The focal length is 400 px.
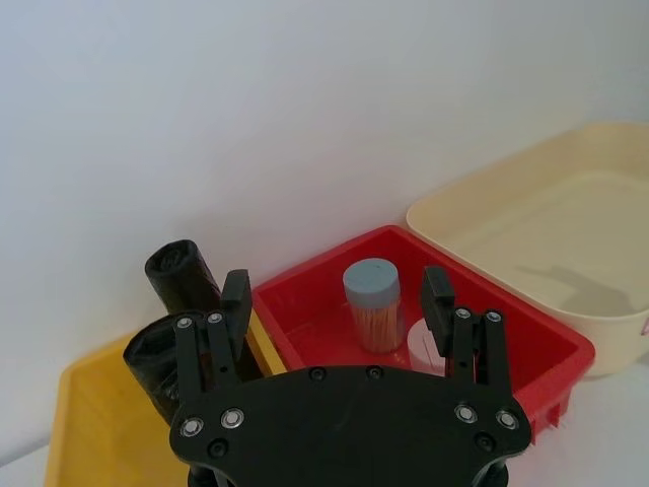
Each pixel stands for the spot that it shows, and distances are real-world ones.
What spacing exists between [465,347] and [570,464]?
22.9 cm

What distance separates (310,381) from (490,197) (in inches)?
18.95

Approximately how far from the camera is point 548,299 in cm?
42.0

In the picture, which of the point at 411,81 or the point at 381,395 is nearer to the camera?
the point at 381,395

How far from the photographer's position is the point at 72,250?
321 mm

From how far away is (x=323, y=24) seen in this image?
1.163ft

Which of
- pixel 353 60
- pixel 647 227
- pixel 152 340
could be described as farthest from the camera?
pixel 647 227

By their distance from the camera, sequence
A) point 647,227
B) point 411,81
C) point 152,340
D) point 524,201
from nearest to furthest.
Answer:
1. point 152,340
2. point 411,81
3. point 647,227
4. point 524,201

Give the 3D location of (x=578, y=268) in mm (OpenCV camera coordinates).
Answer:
(290, 28, 450)

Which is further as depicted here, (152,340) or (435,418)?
(152,340)

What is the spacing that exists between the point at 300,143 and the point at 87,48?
184 mm

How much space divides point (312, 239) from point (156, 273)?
18.0 cm

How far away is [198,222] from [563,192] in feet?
1.672

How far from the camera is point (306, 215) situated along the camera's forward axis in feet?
1.365

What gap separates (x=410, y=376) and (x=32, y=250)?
0.319m

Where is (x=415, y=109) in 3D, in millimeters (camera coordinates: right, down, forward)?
(100, -147, 434)

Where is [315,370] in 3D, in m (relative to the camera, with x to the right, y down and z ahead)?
(-0.002, 0.037, 0.118)

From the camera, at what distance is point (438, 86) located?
43.7 centimetres

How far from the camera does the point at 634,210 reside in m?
0.511

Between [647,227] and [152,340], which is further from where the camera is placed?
[647,227]

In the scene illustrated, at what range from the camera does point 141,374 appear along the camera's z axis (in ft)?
0.686

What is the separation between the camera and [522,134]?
1.721 feet

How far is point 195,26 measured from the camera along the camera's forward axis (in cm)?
30.8
